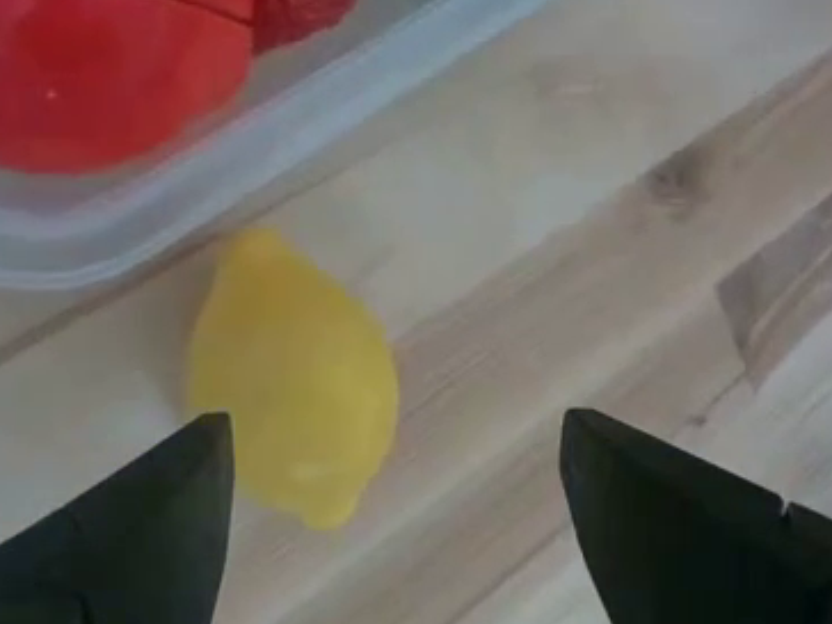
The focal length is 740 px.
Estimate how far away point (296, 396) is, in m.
0.139
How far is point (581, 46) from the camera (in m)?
0.206
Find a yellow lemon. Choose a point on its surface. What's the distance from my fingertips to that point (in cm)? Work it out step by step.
Where the fingertips would meet: pixel (401, 438), depth ≈ 10.9 cm
Yellow lemon: pixel (293, 371), depth ≈ 13.9 cm
Ahead = object depth - fingertip depth = 13.9 - 10.9 = 3.0 cm
Right of the fingertips ≈ -1.7 cm
Down from the fingertips ≈ -0.7 cm
Distance = sqrt(ahead^2 + right^2 + down^2) = sqrt(3.0^2 + (-1.7)^2 + (-0.7)^2) = 3.5 cm
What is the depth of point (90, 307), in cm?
16.0
